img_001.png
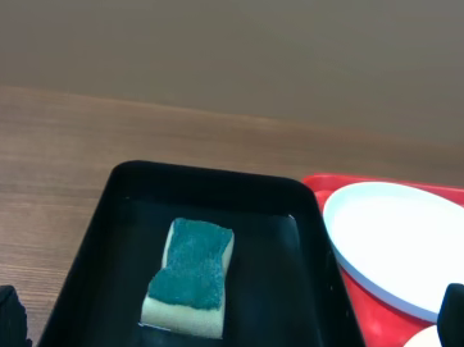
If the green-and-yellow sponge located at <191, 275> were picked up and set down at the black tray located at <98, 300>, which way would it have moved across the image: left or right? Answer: Left
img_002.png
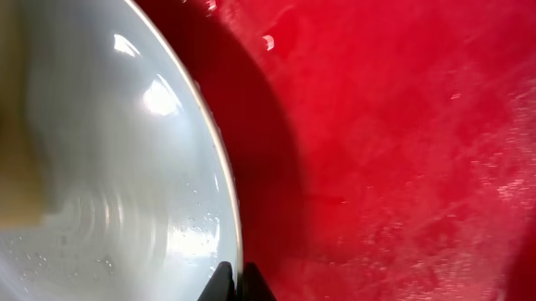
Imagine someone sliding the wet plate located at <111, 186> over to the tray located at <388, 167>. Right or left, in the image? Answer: Right
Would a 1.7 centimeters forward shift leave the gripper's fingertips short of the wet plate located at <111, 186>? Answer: Yep
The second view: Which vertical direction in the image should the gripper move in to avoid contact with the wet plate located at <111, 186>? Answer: Down
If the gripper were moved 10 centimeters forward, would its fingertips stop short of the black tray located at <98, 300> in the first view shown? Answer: Yep
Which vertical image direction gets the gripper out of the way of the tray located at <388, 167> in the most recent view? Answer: Down
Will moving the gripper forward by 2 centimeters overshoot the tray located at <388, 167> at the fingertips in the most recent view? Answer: Yep
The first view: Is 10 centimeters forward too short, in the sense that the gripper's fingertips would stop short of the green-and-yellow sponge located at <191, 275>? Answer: Yep
